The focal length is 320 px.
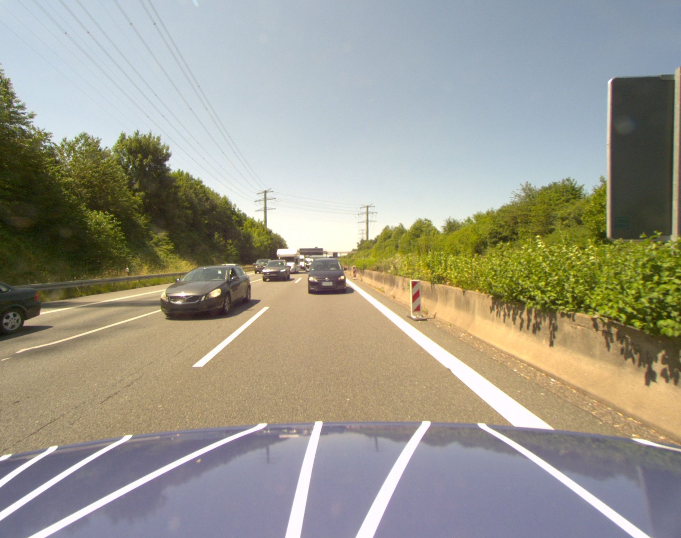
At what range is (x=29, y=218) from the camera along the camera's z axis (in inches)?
798

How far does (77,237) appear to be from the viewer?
21867mm

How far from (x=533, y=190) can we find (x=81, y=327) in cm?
5133

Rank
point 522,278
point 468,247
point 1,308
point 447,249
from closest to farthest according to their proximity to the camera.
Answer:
point 522,278
point 1,308
point 468,247
point 447,249

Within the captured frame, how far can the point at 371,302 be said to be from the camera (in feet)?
38.8

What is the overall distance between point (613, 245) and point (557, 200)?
1704 inches

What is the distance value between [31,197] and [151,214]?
21.3m

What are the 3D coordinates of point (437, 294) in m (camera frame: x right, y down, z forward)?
(2.42, 0.63, 8.31)

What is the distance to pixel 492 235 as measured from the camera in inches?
1986

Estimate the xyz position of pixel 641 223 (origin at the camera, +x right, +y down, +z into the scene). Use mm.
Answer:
(3552, -547, 4039)

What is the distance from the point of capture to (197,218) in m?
50.2

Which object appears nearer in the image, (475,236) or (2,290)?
(2,290)

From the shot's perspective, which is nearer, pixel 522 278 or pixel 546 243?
pixel 522 278

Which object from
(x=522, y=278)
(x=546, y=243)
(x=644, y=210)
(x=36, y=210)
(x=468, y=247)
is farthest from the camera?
(x=468, y=247)

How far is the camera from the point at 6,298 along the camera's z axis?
266 inches

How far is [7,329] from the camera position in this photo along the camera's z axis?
6739 millimetres

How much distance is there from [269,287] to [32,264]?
14.2 metres

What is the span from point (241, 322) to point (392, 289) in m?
6.79

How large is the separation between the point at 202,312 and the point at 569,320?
305 inches

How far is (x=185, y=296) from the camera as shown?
835 cm

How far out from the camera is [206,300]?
27.4 ft

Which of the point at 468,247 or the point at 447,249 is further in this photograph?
the point at 447,249

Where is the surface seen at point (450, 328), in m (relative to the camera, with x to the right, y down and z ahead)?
(2.37, 1.28, 7.14)
